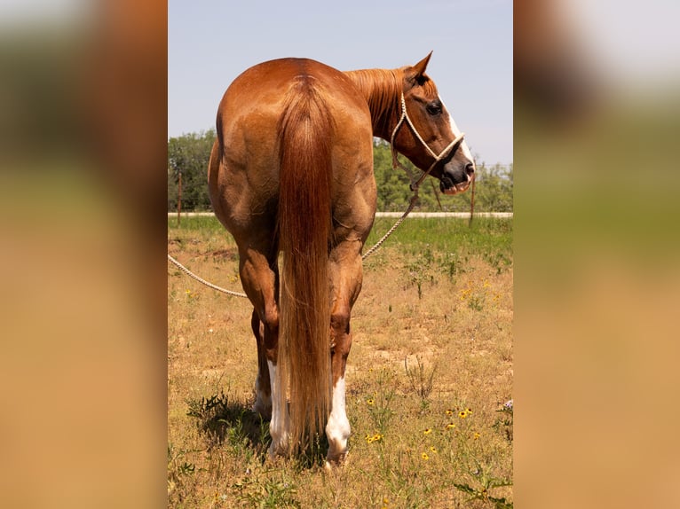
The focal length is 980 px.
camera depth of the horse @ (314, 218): 3.482 meters.
